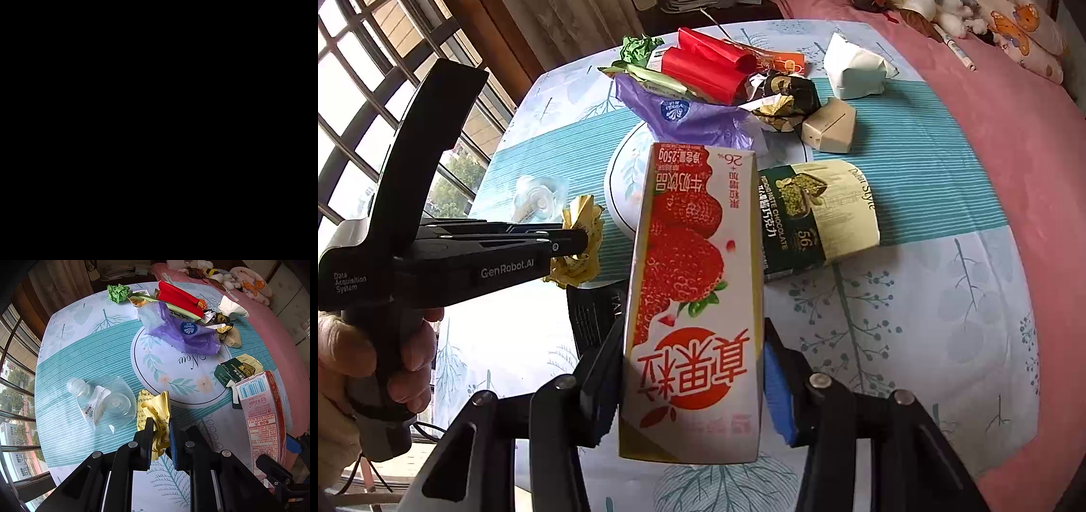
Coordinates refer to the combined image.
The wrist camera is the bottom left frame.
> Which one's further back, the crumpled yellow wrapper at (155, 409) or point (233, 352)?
point (233, 352)
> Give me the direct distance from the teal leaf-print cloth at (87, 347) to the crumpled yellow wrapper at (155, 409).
7 inches
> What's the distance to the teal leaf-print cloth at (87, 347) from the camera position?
7 inches
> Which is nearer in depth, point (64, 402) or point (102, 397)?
point (102, 397)
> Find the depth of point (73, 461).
5 inches
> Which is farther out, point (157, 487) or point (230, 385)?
point (230, 385)
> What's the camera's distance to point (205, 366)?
7 inches
